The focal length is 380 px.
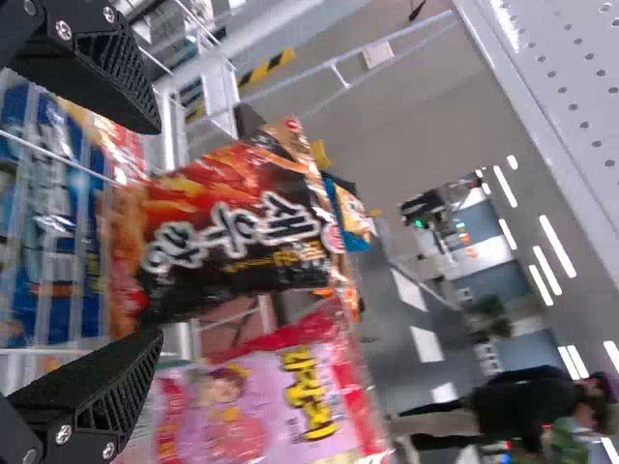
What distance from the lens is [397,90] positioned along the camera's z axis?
1.512 metres

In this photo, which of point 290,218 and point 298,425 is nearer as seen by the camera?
point 298,425

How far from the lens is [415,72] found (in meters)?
1.472

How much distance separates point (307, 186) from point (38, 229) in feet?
0.810

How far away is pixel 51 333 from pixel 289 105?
1493 millimetres

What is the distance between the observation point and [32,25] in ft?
0.304

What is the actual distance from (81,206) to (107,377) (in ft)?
0.994

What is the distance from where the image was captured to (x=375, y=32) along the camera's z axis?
5.537ft

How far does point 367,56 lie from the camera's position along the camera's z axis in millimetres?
1575

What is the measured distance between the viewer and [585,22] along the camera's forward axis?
27.8cm

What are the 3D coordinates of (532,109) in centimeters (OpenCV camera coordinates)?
(16.0, -8.8, 27.7)

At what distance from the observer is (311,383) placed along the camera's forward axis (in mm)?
260

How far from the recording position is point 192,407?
23.4 cm

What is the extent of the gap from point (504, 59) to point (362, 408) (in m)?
0.286

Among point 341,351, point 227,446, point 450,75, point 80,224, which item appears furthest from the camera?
point 450,75

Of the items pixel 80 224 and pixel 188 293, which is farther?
pixel 80 224

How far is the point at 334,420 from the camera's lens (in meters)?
0.248

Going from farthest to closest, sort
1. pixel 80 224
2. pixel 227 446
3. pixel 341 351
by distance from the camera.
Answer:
pixel 80 224 > pixel 341 351 > pixel 227 446

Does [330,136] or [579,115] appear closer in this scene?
[579,115]

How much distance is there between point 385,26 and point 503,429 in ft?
8.870

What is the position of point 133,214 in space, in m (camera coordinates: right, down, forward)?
(-0.147, -0.013, 0.311)

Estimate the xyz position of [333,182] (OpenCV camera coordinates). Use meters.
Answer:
(0.078, -0.193, 1.544)

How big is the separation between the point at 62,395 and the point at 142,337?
1.77 inches
